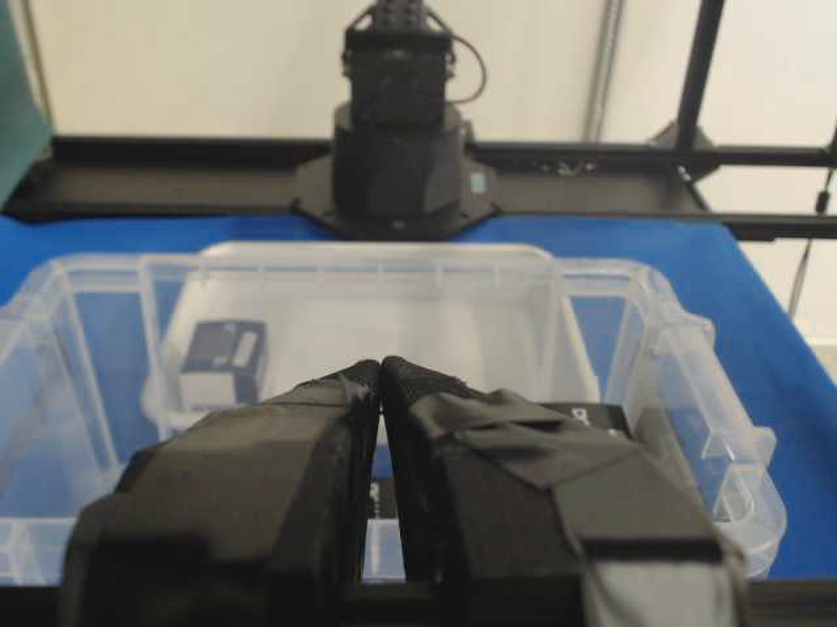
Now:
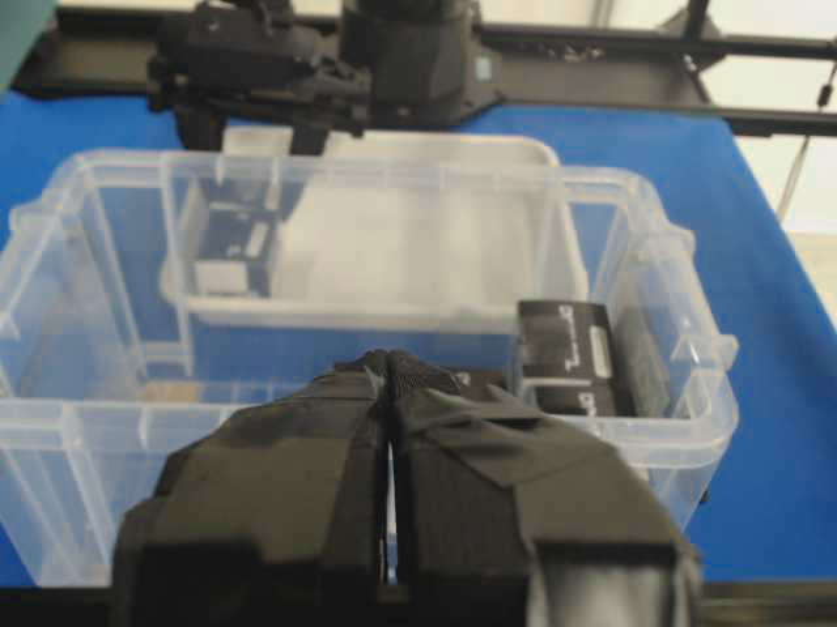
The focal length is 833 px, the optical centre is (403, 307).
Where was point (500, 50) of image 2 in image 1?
[493, 165]
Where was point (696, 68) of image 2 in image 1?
[691, 178]
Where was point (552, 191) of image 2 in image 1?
[555, 285]
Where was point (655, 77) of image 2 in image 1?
[651, 190]
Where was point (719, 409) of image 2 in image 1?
[764, 509]
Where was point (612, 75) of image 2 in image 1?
[607, 186]
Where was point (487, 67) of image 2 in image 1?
[481, 181]
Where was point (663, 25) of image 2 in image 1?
[654, 139]
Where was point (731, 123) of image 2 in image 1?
[733, 228]
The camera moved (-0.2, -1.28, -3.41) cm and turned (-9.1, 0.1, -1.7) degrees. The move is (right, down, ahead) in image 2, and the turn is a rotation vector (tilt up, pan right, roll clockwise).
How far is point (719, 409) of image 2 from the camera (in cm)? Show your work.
Same point in image 1: (764, 509)
Lens distortion: small
Without the rotation = (764, 509) rotated by (9.1, -0.1, 1.7) degrees = (749, 383)
Parallax in x = 749 - 719 = 30 px
Pixels from centre = 749 - 403 = 346 px
Depth = (focal length × move right - pixels from centre × move ahead) / parallax = (833 × (-0.2) - 346 × (-3.41)) / 30 = (-166.6 - (-1179.86)) / 30 = 1013.26 / 30 = 33.8 cm
